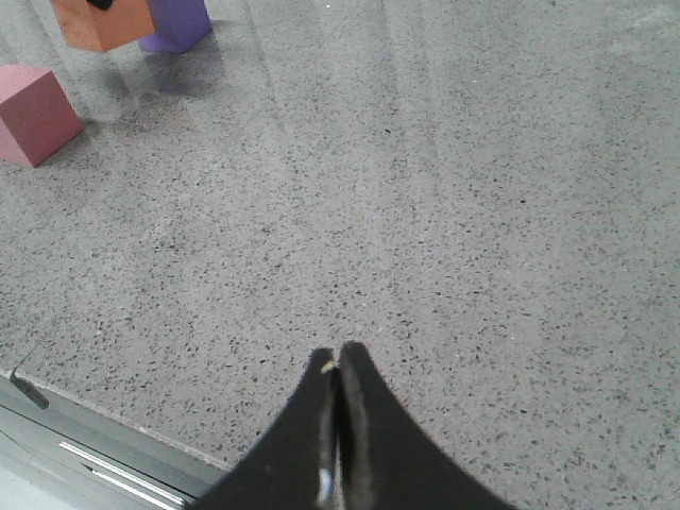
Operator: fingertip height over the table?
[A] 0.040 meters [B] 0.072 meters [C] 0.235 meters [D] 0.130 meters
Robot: [D]
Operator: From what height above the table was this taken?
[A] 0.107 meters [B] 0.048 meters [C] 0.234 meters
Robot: [C]
